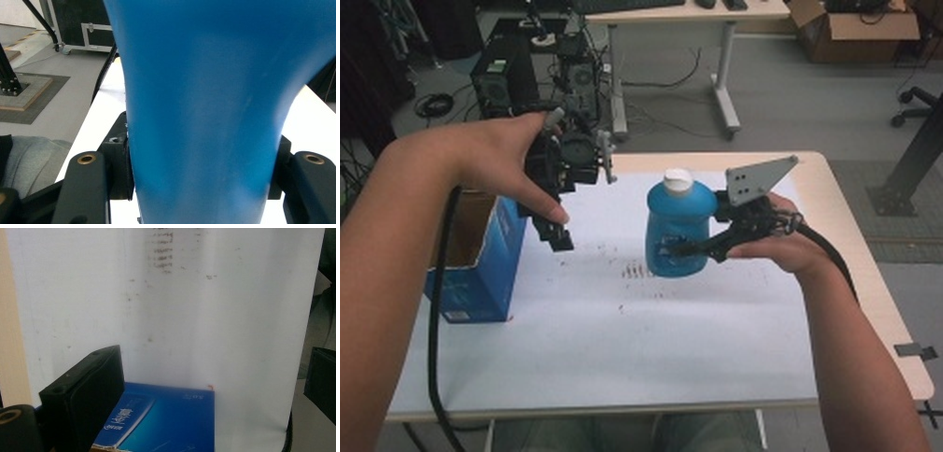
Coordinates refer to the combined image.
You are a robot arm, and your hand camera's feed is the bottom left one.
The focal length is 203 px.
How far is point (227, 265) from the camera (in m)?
0.314
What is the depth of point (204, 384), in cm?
36.3
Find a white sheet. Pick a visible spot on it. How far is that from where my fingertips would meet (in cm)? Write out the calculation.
Where the fingertips would meet: pixel (210, 353), depth ≈ 11.4 cm
White sheet: pixel (219, 312), depth ≈ 33.1 cm
Ahead = object depth - fingertip depth = 33.1 - 11.4 = 21.7 cm
Right of the fingertips ≈ 3.3 cm
Down from the fingertips ≈ -5.3 cm
Total distance = sqrt(ahead^2 + right^2 + down^2) = sqrt(21.7^2 + 3.3^2 + (-5.3)^2) = 22.6 cm
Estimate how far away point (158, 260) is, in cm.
32.1
